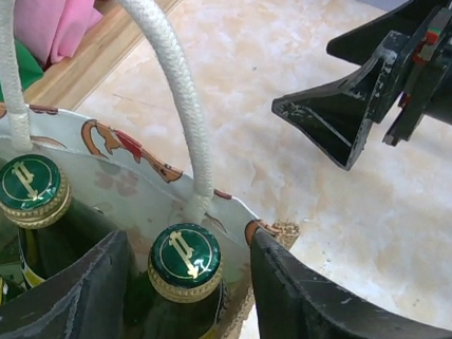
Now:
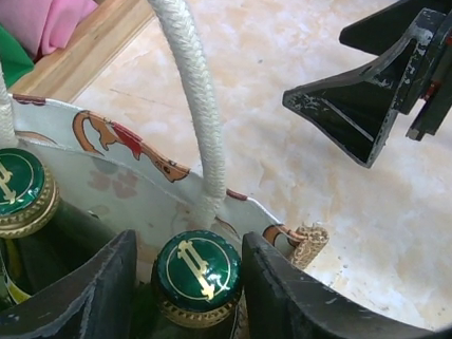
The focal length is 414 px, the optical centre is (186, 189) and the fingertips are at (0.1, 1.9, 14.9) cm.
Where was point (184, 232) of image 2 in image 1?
[175, 225]
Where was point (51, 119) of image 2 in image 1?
[62, 127]
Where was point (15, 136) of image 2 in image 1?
[30, 141]
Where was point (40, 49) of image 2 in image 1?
[49, 58]
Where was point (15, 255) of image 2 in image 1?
[33, 244]
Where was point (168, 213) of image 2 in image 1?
[165, 210]
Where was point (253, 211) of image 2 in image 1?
[237, 208]
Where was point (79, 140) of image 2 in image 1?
[87, 145]
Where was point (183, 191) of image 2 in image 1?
[177, 191]
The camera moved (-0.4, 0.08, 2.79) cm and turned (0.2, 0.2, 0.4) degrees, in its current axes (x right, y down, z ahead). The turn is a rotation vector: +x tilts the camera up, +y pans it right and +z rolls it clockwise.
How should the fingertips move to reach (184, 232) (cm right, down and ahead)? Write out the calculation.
Match in image 1: (175, 225)
Lens distortion: small
Without the rotation = (175, 225) rotated by (-0.2, -0.2, -0.4) degrees = (174, 227)
Disparity in x = 174 - 184 = -10 px
Pixels from centre = 174 - 186 = -12 px
Depth = (focal length * move right - pixels from centre * move ahead) / disparity = (414 * (-0.4) - (-12) * 2.79) / (-10) = (-165.6 - (-33.48)) / (-10) = -132.12 / (-10) = 13.2 cm
Right of the camera = (x - centre x) * depth / focal length = (184 - 186) * 13.2 / 414 = -0.1 cm
Down from the camera = (y - centre y) * depth / focal length = (232 - 189) * 13.2 / 414 = 1.4 cm
From the fingertips = (right, down, depth) - fingertips = (-0.1, 1.4, 13.2) - (0.1, 1.9, 14.9) = (-0.2, -0.5, -1.7) cm
Between the fingers? maybe
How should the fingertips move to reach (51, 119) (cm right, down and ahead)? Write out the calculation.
Match in image 1: (62, 127)
Lens distortion: small
Without the rotation = (62, 127) rotated by (-0.2, -0.2, -0.4) degrees = (60, 129)
Disparity in y = 129 - 119 = 10 px
Pixels from centre = 129 - 189 = -60 px
Depth = (focal length * move down - pixels from centre * move ahead) / disparity = (414 * 0.08 - (-60) * 2.79) / 10 = (33.12 - (-167.4)) / 10 = 200.52 / 10 = 20.1 cm
Right of the camera = (x - centre x) * depth / focal length = (51 - 186) * 20.1 / 414 = -6.6 cm
Down from the camera = (y - centre y) * depth / focal length = (119 - 189) * 20.1 / 414 = -3.4 cm
From the fingertips = (right, down, depth) - fingertips = (-6.6, -3.4, 20.1) - (0.1, 1.9, 14.9) = (-6.7, -5.3, 5.2) cm
Between the fingers? no
